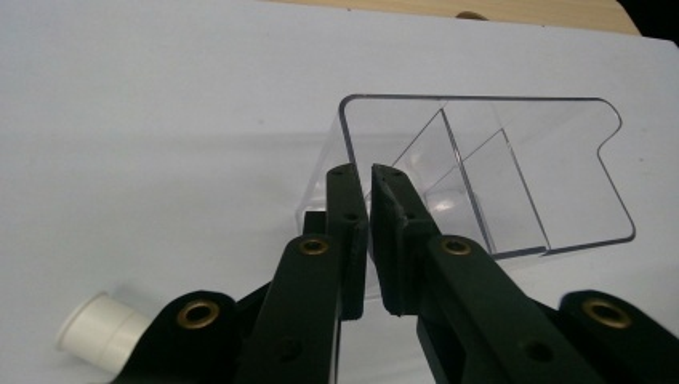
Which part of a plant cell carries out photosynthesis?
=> The chloroplast
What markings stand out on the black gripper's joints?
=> Round brass-coloured rings
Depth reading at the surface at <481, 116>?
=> Approximately 0.145 meters.
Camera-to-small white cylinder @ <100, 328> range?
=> Approximately 0.138 meters.
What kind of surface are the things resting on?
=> A plain white surface
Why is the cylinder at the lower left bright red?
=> It isn't red; it's white.
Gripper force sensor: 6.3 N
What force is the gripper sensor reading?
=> 6.3 N
